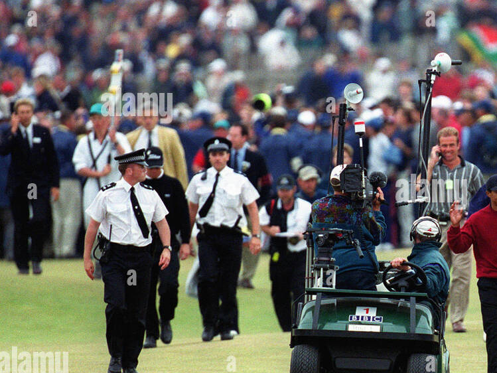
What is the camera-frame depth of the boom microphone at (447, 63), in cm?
1357.0
